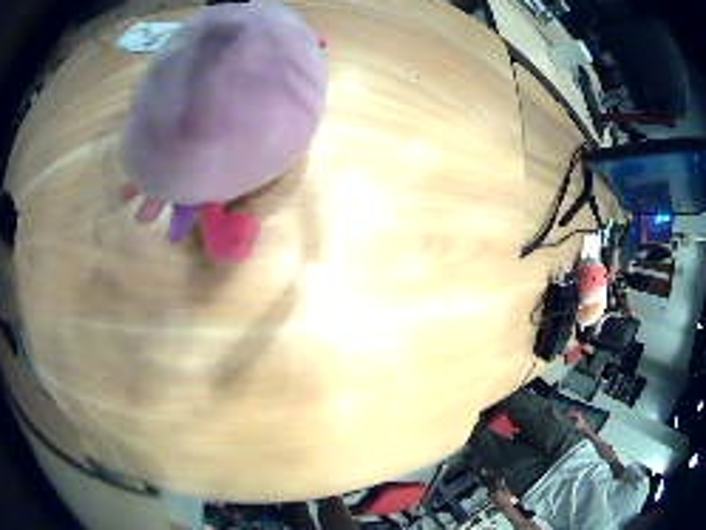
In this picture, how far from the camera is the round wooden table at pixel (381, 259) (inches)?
7.1 in.

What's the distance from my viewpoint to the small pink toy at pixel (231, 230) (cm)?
11.2 cm.

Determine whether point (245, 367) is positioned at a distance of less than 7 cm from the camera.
No.

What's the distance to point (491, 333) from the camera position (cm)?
24.7 cm.

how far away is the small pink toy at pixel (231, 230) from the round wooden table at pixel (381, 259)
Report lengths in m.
0.118 m.

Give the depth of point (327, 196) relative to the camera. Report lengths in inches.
6.3 in.

